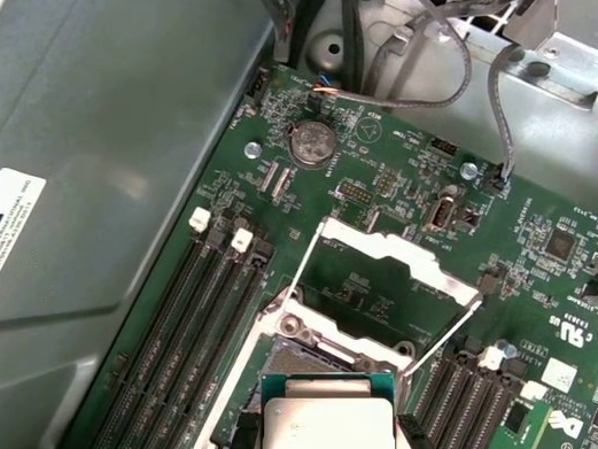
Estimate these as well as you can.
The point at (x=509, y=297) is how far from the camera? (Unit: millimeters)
205 mm
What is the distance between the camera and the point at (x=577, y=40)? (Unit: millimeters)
133 mm
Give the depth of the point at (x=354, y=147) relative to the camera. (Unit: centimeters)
21.5 cm
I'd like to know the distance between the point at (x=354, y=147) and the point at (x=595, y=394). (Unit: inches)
6.1 in
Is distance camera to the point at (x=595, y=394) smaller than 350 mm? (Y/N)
Y
